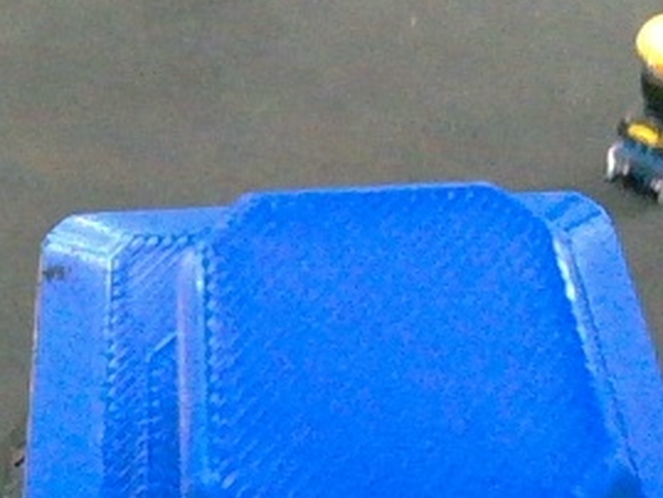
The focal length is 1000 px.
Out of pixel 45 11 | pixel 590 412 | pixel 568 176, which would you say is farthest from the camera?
pixel 45 11

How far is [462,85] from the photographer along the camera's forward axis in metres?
0.56

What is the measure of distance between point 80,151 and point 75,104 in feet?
0.15

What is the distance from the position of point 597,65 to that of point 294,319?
53.6 centimetres

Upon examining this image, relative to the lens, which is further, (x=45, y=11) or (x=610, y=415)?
(x=45, y=11)

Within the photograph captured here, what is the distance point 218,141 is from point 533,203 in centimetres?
45.9

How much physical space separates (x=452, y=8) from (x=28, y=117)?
0.878 ft

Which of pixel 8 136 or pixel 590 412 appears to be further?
pixel 8 136

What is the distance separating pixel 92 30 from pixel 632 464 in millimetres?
596

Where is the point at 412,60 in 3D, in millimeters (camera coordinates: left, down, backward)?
(-46, -110, -580)

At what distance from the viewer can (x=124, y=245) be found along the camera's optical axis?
0.242 feet

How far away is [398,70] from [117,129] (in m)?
0.16

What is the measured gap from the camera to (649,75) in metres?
0.45

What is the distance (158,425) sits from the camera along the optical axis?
6.8 cm

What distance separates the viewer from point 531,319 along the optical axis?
7.0 cm

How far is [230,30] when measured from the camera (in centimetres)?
61.3

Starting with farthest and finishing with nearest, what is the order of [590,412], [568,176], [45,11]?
[45,11] > [568,176] > [590,412]

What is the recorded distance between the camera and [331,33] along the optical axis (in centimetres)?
60.7

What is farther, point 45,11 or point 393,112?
point 45,11

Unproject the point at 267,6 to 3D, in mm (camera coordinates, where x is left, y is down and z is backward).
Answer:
(42, -156, -633)

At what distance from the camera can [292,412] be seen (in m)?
0.06

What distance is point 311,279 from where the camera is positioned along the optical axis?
2.74 inches

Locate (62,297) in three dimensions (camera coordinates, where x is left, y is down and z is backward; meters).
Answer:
(0.020, 0.004, -0.072)
